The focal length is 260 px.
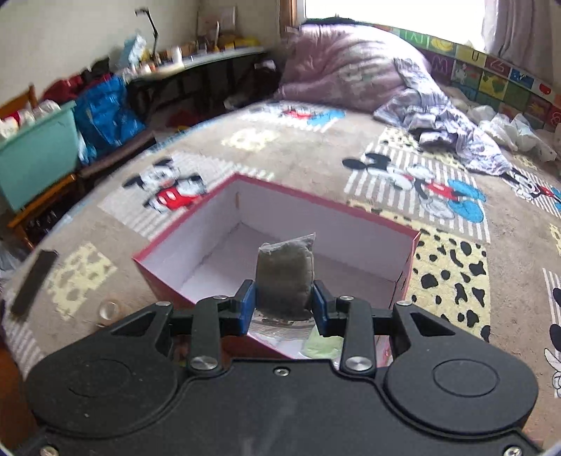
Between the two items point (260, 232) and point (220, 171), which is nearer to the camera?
point (260, 232)

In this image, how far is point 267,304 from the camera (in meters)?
0.123

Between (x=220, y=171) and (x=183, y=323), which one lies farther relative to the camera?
(x=220, y=171)

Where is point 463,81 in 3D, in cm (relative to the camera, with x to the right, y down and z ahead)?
(101.1, -80.4, 102.2)

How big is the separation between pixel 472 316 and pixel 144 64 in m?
1.774

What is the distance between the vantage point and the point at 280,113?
0.903 m

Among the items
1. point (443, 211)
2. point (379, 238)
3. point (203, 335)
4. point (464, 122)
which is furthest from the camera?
point (464, 122)

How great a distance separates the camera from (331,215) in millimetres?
334

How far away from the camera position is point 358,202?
0.488m

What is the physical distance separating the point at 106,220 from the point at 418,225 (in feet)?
2.042

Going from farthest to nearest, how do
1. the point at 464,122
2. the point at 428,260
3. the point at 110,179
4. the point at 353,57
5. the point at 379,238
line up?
the point at 353,57 > the point at 464,122 > the point at 110,179 > the point at 428,260 > the point at 379,238

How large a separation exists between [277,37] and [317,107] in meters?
0.927

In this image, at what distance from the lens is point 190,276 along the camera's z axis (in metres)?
0.362

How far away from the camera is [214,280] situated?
35.8 cm

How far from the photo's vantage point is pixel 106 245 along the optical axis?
410mm

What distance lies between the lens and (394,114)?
843 mm

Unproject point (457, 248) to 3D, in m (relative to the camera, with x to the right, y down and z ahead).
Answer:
(0.317, 0.040, 0.393)

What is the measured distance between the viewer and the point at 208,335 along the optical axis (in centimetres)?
6.8

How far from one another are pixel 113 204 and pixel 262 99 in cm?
114.3

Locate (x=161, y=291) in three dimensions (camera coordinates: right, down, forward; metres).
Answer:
(-0.128, 0.069, 0.251)

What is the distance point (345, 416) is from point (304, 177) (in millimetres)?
542

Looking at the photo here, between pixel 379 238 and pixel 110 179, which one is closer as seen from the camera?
pixel 379 238

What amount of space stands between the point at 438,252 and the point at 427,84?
85.7 centimetres
